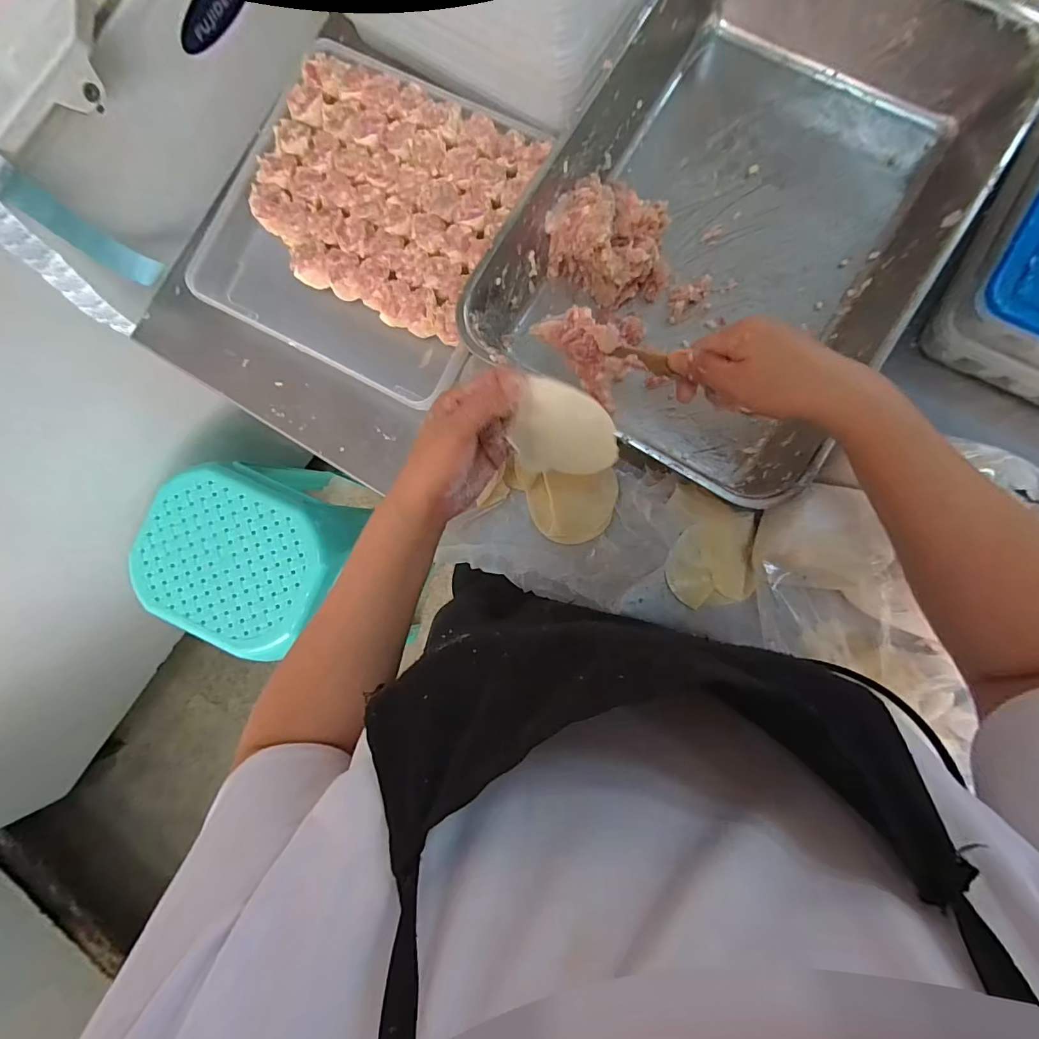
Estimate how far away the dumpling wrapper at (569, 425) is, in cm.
33.2
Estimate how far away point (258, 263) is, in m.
0.48
